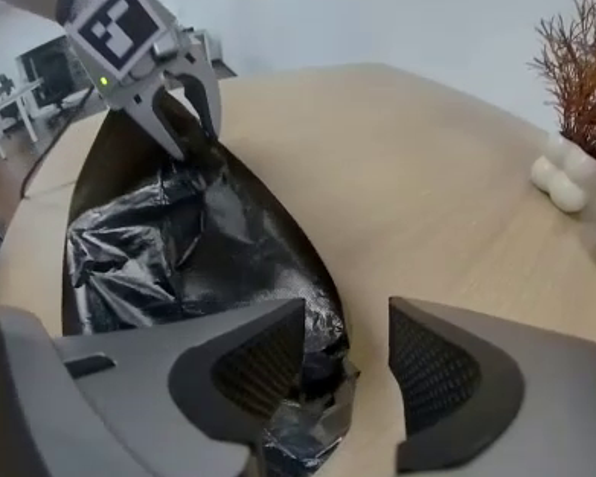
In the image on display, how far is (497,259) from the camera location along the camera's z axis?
0.162 m

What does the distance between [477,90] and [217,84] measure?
2.191 ft

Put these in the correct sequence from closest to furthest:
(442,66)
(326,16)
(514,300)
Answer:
(514,300) < (442,66) < (326,16)

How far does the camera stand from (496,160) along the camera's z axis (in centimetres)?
24.9

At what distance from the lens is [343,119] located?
346 mm

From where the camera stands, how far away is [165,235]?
0.209 m

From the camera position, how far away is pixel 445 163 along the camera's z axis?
252mm

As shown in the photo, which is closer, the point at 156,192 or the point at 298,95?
the point at 156,192

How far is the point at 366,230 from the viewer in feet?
0.659

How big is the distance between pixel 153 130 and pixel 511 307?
0.381m

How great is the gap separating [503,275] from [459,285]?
0.155ft

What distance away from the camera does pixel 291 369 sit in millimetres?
109

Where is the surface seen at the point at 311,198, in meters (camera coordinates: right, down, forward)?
(0.013, -0.040, 0.231)

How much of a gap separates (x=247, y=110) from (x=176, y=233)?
0.955 feet

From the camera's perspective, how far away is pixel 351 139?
0.303 m

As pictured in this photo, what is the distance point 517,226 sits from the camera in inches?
6.99

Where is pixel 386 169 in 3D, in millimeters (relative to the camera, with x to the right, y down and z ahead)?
(105, -80, 252)

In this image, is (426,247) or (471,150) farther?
(471,150)

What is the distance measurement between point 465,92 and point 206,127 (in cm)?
69.0

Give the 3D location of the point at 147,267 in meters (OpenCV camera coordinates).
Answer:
(-0.127, 0.029, 0.190)

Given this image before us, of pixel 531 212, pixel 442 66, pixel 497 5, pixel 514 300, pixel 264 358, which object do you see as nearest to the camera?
pixel 264 358

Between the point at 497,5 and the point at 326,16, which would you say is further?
the point at 326,16

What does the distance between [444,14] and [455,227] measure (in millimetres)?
698
